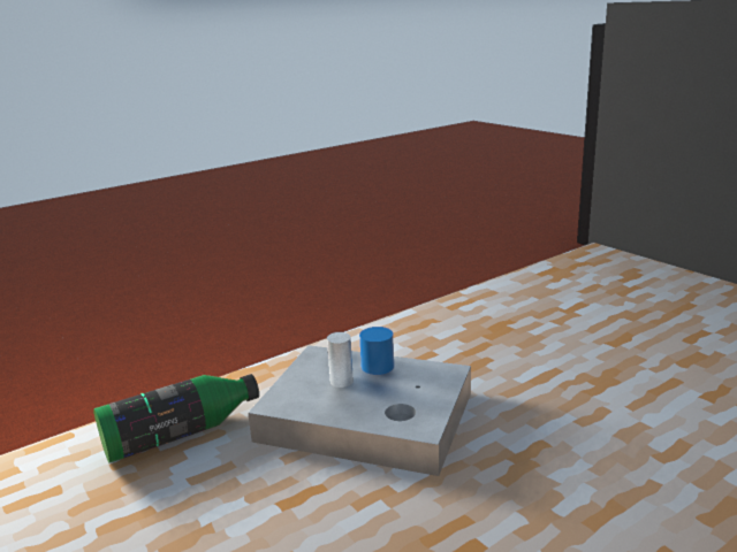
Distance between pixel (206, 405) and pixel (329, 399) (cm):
13 cm
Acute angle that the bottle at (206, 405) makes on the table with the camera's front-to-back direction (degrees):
60°
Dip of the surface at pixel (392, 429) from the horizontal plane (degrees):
1°
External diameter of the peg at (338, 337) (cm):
3 cm
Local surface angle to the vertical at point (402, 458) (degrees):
0°
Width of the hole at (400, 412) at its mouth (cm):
3 cm
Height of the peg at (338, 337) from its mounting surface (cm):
6 cm
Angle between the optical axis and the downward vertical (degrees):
68°
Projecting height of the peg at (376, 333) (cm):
4 cm
